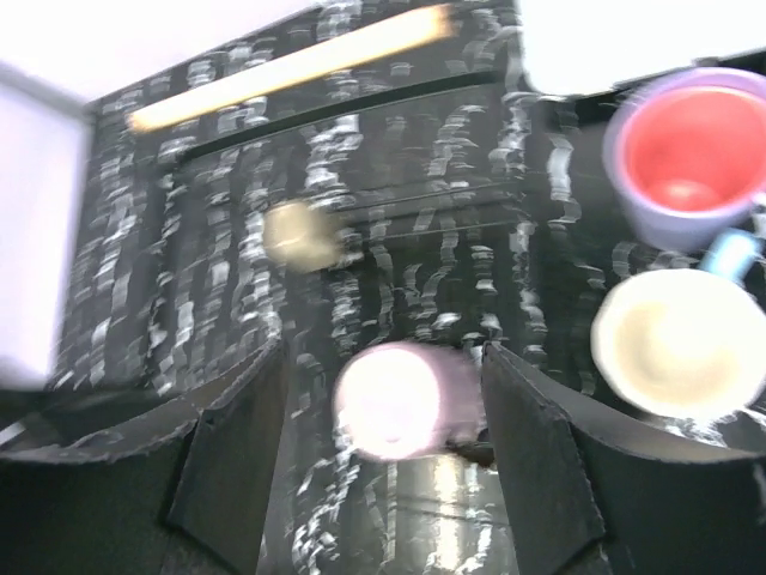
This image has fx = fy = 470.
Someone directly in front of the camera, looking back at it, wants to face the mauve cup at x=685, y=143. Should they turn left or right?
left
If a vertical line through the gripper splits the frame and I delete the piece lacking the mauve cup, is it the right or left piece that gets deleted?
left
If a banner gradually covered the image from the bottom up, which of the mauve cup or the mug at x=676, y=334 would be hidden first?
the mug
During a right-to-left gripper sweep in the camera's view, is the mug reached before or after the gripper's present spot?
before
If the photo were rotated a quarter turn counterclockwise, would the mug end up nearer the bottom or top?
top
